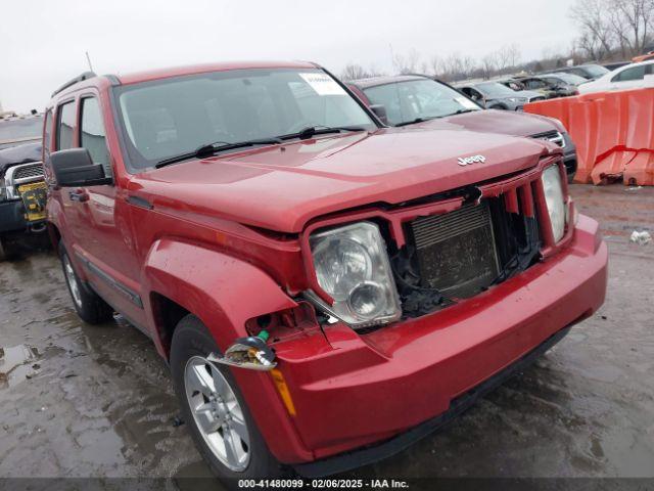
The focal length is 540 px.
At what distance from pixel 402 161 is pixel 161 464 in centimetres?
190

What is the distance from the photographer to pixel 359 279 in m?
1.93

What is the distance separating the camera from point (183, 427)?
3.01 m

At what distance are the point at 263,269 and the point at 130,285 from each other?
5.05ft

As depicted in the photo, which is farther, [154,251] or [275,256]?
[154,251]

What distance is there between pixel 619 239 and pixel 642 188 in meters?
2.38

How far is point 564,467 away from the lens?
2.31 meters

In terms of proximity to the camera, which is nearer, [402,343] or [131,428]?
[402,343]

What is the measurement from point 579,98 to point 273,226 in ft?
26.5

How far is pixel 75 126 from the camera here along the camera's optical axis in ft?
12.5

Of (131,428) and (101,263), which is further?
(101,263)

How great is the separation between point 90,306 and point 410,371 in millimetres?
3713

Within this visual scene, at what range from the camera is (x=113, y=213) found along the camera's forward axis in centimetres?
303

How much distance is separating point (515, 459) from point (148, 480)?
5.64 feet

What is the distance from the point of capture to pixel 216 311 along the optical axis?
6.28 ft

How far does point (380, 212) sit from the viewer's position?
1.92m

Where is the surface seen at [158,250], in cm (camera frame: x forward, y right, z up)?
(245, -76, -2)

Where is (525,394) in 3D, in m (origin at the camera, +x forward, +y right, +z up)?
(2.87, 1.05, -0.79)

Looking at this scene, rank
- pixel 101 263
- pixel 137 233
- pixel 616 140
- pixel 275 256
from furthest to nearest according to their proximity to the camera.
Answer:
pixel 616 140 > pixel 101 263 > pixel 137 233 > pixel 275 256

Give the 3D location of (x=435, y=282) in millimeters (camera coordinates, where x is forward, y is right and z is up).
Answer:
(2217, 445, -153)

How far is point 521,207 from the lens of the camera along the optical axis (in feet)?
7.80

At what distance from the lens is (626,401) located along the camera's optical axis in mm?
2703

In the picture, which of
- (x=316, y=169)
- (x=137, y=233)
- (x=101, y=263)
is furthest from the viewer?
(x=101, y=263)
